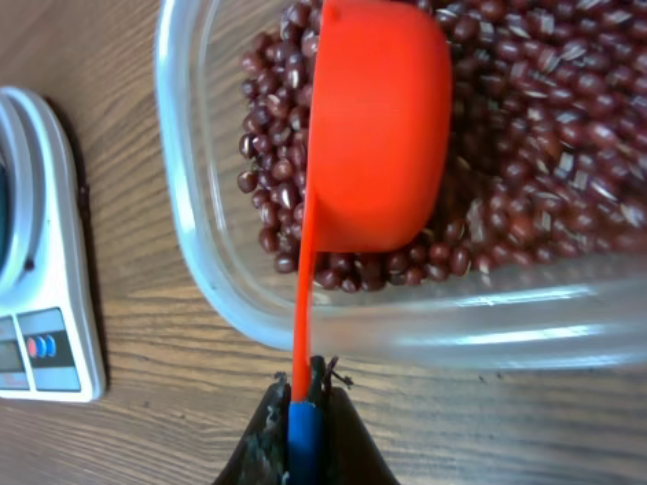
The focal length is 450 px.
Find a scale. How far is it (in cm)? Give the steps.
Pixel: (32, 309)
Opposite edges: (1, 88), (47, 400)
Apparent size = √((47 - 1)² + (400 - 88)²) = 315 px
Real size ≈ 21.1 cm
Distance = focal length × real size / apparent size = 450 × 21.1 / 315 = 30.1 cm
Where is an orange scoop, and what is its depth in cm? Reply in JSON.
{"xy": [383, 73], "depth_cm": 9.5}
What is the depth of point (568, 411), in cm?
13.6
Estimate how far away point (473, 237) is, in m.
0.123
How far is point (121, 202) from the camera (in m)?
0.271
